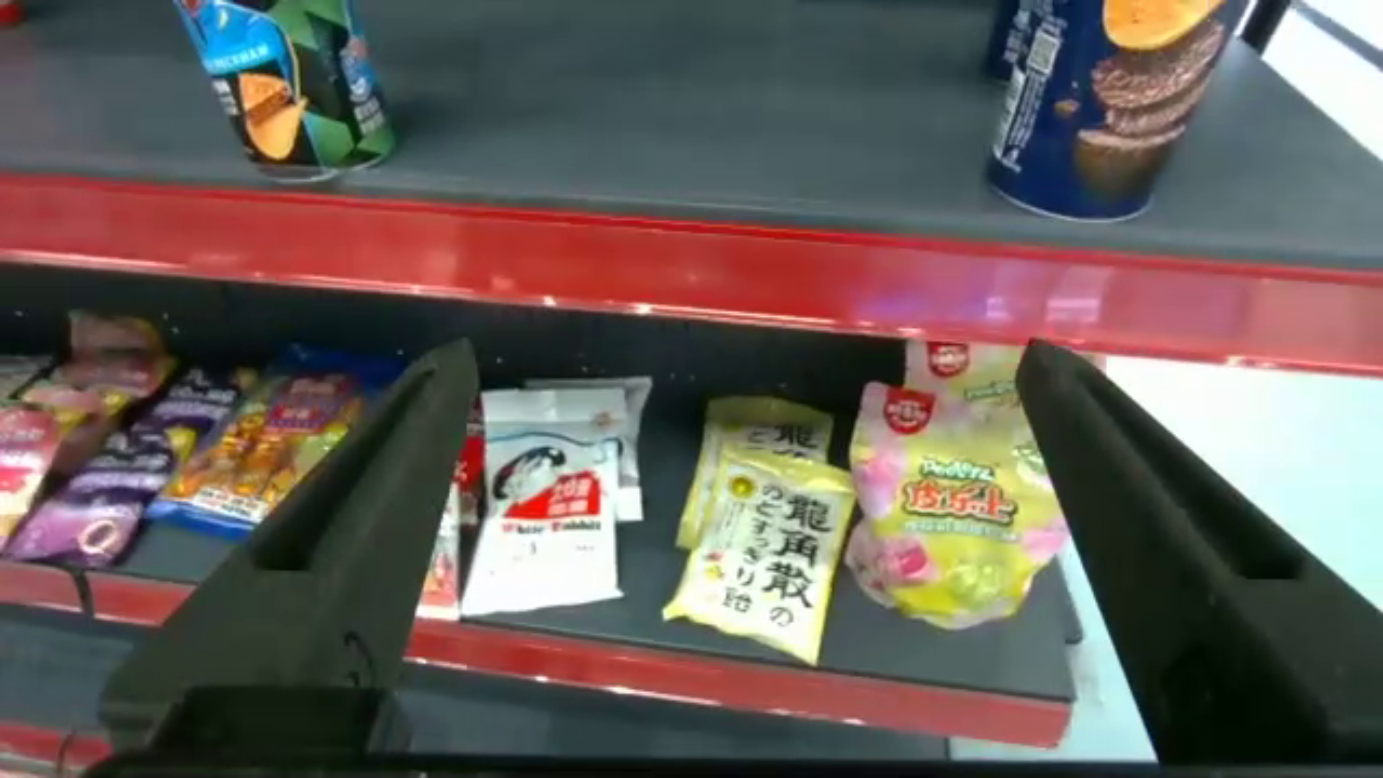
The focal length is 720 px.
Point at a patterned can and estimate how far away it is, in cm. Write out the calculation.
Location: (1111, 74)
Endpoints: (1016, 64), (1186, 121)
Apparent span = √((1186 - 1016)² + (121 - 64)²) = 179 px
Physical span ≈ 6.3 cm
Distance from the camera = focal length · physical span / apparent span = 720 · 6.3 / 179 = 25.3 cm
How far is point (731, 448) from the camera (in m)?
0.71
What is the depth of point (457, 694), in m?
0.98
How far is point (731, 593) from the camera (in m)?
0.61
